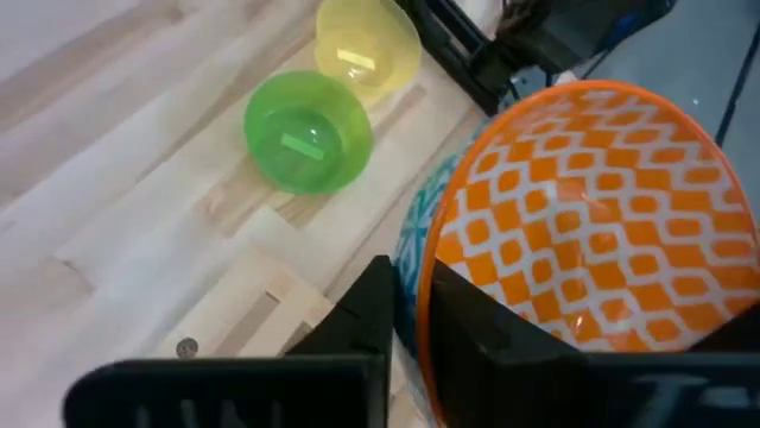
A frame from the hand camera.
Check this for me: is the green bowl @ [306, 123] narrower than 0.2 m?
yes
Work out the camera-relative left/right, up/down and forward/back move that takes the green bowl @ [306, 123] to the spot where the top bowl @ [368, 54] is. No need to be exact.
right: 0.06 m / up: 0.08 m / forward: 0.03 m
